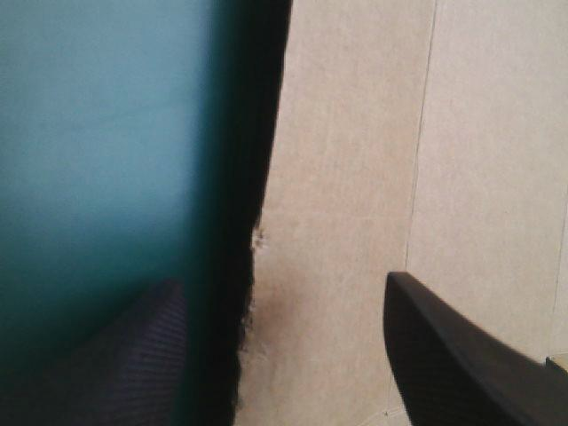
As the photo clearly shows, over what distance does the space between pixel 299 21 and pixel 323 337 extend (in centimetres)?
10.9

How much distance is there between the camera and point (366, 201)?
0.563 ft

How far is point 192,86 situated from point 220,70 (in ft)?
0.04

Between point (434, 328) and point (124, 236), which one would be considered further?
point (124, 236)

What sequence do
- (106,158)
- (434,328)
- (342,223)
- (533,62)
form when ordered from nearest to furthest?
1. (434,328)
2. (106,158)
3. (342,223)
4. (533,62)

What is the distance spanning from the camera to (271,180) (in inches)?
5.30

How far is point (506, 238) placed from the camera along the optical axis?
25.1 centimetres

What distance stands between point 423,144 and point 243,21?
100 mm

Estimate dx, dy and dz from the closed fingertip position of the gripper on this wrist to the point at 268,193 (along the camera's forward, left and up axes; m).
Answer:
(0.014, 0.005, 0.031)

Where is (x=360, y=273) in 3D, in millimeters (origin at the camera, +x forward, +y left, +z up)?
(171, -31, -32)

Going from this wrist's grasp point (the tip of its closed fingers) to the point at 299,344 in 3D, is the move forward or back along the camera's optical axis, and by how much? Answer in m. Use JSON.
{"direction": "forward", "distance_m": 0.029}

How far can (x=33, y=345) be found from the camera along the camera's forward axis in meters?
0.11

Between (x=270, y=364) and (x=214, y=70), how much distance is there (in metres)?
0.09

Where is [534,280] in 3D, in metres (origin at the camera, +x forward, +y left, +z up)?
(0.276, -0.158, -0.055)

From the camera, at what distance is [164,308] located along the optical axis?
0.10m

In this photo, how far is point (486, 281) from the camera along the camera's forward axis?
241mm

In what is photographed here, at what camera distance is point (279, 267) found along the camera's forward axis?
5.52 inches

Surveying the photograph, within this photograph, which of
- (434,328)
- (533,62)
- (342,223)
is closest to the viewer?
(434,328)

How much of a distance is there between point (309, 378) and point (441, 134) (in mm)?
125

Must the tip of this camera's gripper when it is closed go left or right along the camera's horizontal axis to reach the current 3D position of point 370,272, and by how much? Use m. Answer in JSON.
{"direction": "right", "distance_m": 0.034}

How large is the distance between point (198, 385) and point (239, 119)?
0.09 meters

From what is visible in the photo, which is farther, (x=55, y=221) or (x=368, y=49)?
(x=368, y=49)

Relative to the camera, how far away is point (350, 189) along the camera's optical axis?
164 mm

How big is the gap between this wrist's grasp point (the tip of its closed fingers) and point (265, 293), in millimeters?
18

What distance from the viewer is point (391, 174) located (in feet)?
0.60

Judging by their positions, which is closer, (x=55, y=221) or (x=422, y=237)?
(x=55, y=221)

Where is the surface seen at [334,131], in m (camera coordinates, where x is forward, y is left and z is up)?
(0.156, -0.019, 0.021)
